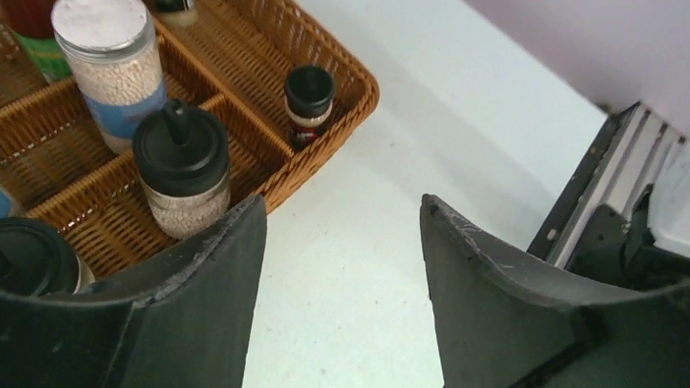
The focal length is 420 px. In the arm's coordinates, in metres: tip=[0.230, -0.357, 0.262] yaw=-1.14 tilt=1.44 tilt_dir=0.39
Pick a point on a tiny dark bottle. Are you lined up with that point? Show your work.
Tiny dark bottle: pixel (309, 83)
Going straight down, the gripper lands at: (270, 324)
Error right in the image ≈ 0.004 m
Error up in the image ≈ 0.161 m
Image right, in the arm's axes = (cos(yaw), sin(yaw)) = (cos(-1.14), sin(-1.14)) = (0.418, -0.909)
Image up, in the arm's axes = (-sin(yaw), cos(yaw)) = (0.909, 0.418)
Move = error right × image right + error up × image up = 0.004 × (0.418, -0.909) + 0.161 × (0.909, 0.418) = (0.148, 0.064) m
New position = tip + move = (0.230, -0.357) + (0.148, 0.064) = (0.378, -0.293) m
Length of the move = √(0.148² + 0.064²) = 0.161 m
Lined up (within 0.02 m)? 0.161 ≥ 0.02, so no
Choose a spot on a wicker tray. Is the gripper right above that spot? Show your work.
Wicker tray: pixel (230, 58)
Going straight down, the gripper lands at: (270, 324)
Error right in the image ≈ -0.069 m
Error up in the image ≈ 0.268 m
Image right, in the arm's axes = (cos(yaw), sin(yaw)) = (cos(-1.14), sin(-1.14)) = (0.418, -0.909)
Image up, in the arm's axes = (-sin(yaw), cos(yaw)) = (0.909, 0.418)
Move = error right × image right + error up × image up = -0.069 × (0.418, -0.909) + 0.268 × (0.909, 0.418) = (0.215, 0.175) m
New position = tip + move = (0.230, -0.357) + (0.215, 0.175) = (0.445, -0.182) m
Length of the move = √(0.215² + 0.175²) = 0.277 m
Lined up (within 0.02 m)? 0.277 ≥ 0.02, so no
